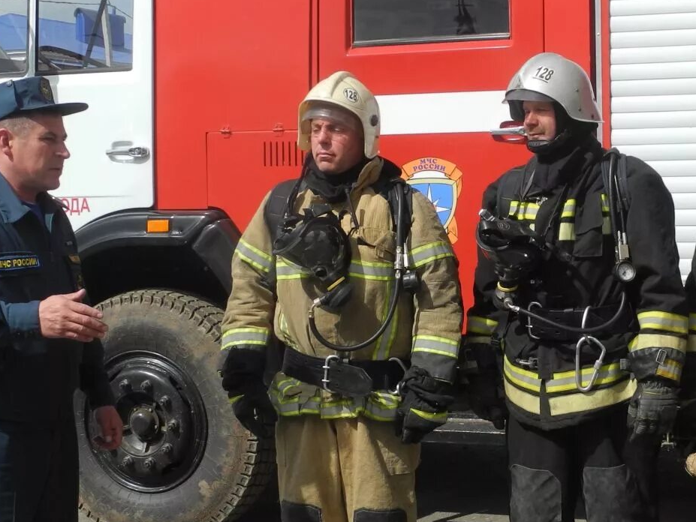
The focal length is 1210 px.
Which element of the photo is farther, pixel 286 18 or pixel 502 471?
pixel 502 471

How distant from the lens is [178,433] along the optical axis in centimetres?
519

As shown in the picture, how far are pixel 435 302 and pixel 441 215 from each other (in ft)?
3.18

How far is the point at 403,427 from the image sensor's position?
390 centimetres

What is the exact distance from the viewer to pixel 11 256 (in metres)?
3.41

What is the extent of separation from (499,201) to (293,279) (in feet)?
2.41

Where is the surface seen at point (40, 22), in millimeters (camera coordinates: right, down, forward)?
(-1371, -1077, 5585)

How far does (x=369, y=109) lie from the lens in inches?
158

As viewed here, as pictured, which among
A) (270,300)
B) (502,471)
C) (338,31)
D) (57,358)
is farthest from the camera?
(502,471)

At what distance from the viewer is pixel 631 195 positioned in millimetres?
3822

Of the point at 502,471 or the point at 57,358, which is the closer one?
the point at 57,358

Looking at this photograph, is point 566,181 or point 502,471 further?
point 502,471

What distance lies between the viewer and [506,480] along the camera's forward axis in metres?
6.19

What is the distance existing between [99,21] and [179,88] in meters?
0.55

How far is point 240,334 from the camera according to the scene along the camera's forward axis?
13.4 ft

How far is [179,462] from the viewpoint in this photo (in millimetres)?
5246

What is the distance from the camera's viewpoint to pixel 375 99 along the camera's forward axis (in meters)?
4.38

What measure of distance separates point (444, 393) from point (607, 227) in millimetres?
749

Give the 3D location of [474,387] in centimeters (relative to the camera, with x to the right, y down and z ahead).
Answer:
(44, 44, 421)

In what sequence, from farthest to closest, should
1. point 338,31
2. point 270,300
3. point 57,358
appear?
point 338,31 → point 270,300 → point 57,358

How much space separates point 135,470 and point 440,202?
1.75 m

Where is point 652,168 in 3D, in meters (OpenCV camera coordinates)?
(1.11, -0.34, 4.30)

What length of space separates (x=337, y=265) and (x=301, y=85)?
1.39m
